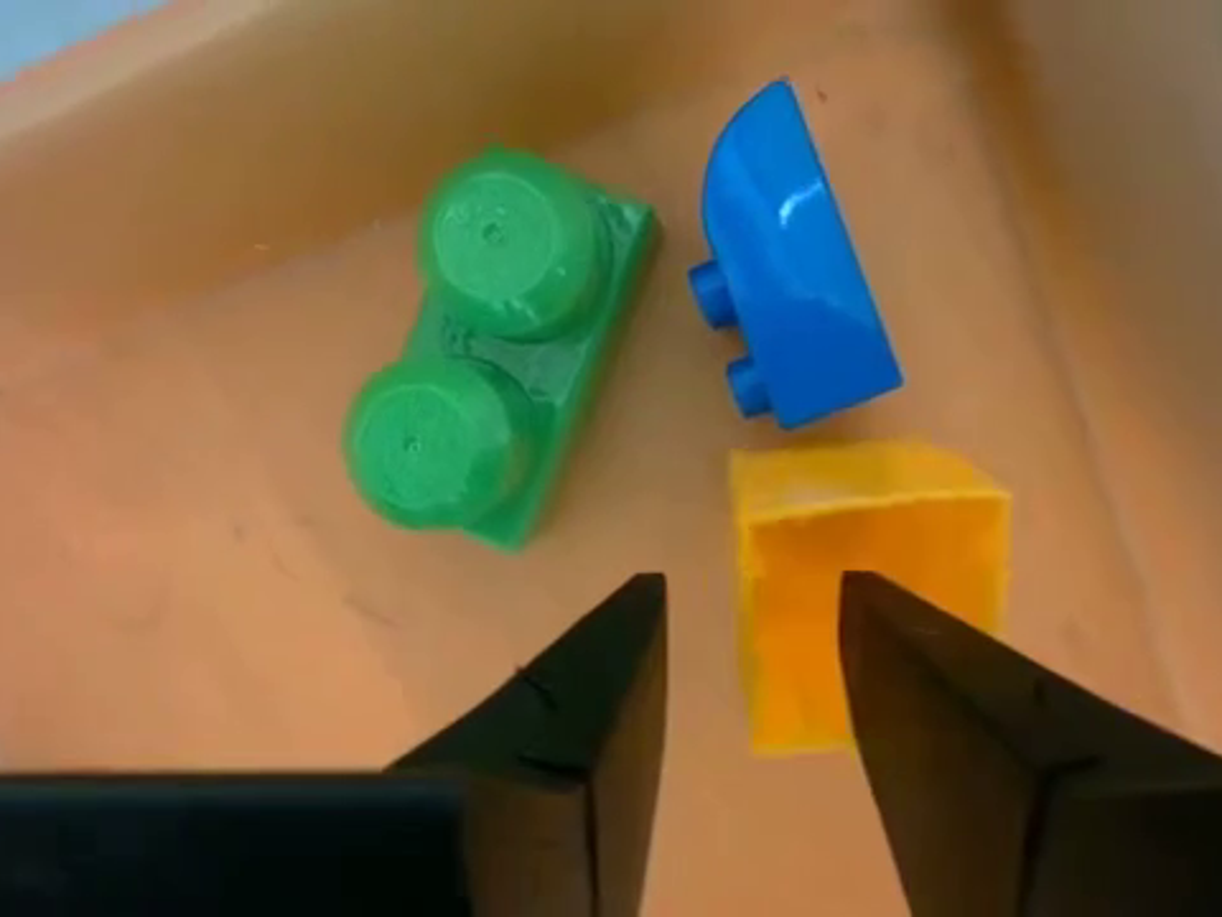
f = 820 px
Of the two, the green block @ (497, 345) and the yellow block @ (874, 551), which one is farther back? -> the green block
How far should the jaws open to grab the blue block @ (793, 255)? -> 2.4 centimetres
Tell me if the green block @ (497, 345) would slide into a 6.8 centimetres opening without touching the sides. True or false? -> true
